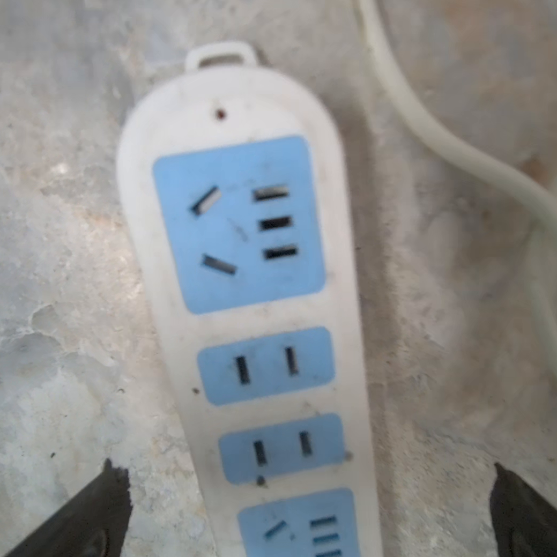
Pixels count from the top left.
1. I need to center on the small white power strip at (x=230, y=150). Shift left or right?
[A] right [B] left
[B]
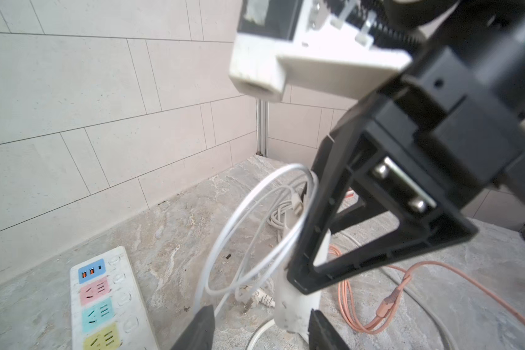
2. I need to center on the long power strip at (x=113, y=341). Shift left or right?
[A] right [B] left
[B]
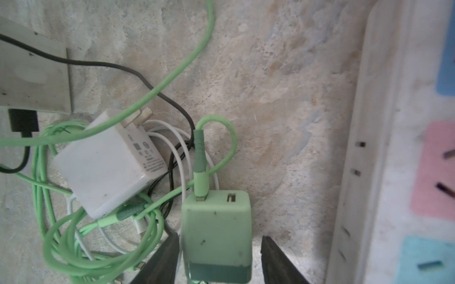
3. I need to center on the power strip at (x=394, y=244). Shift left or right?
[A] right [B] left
[A]
